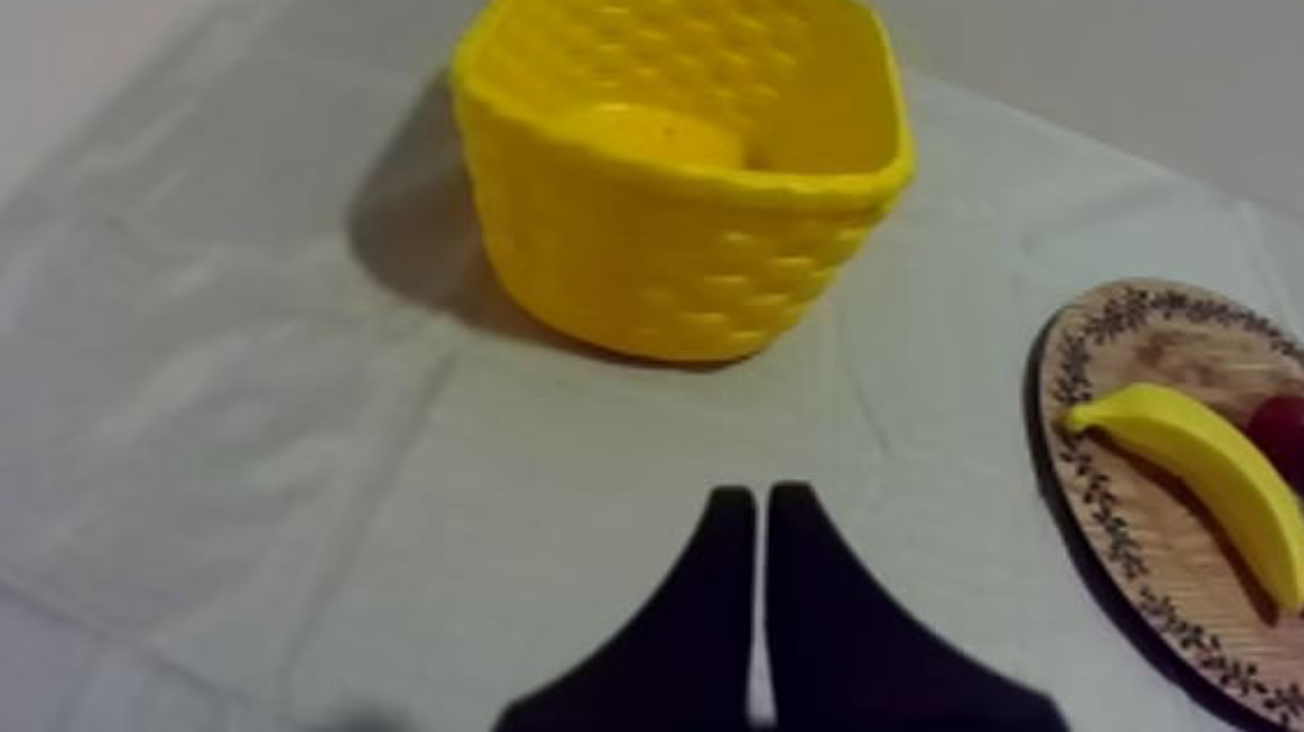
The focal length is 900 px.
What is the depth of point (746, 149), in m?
0.523
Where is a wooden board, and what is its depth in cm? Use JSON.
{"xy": [1168, 557], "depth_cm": 36.5}
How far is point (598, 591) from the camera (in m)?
0.302
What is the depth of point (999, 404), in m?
0.427
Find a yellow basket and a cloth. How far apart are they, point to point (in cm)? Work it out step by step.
Yellow basket: at (658, 209), depth ≈ 31.4 cm
Cloth: at (242, 441), depth ≈ 30.4 cm
Gap in the image plane ≈ 18.5 cm
Depth gap = 31.4 - 30.4 = 1.0 cm
Straight-line distance = √(gap in the image plane² + depth gap²) = √(18.5² + 1.0²) = 18.5 cm
